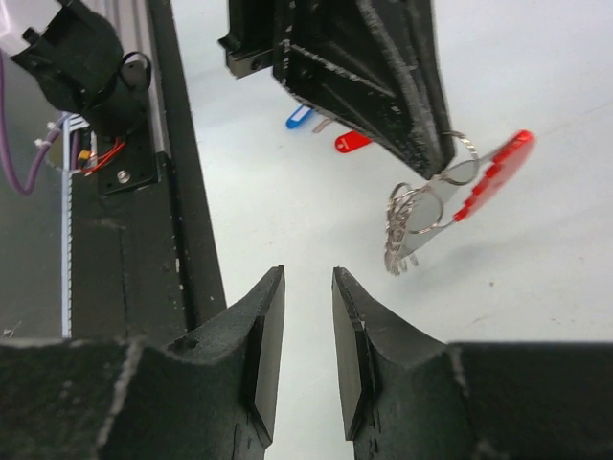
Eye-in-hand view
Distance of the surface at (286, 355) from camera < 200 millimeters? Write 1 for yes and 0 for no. 0
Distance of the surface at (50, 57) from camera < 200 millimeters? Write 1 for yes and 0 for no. 0
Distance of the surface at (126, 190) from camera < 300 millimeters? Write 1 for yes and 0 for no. 0
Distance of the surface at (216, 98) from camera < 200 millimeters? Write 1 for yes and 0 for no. 0
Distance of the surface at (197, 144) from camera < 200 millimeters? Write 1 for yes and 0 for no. 0
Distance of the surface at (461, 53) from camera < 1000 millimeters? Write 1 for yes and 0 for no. 1
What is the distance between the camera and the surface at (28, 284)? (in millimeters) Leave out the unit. 405
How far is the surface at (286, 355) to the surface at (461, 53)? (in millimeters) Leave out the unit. 410
